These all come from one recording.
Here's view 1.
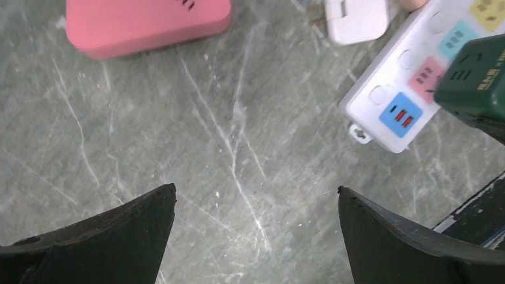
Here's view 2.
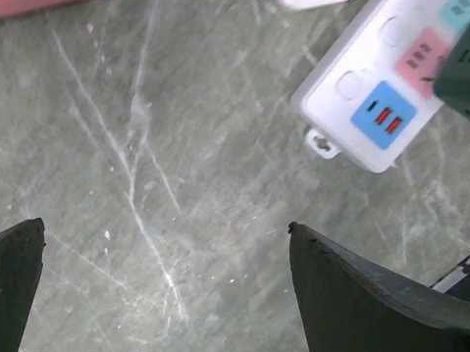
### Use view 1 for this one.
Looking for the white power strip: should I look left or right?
Right.

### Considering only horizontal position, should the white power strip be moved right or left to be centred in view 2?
Left.

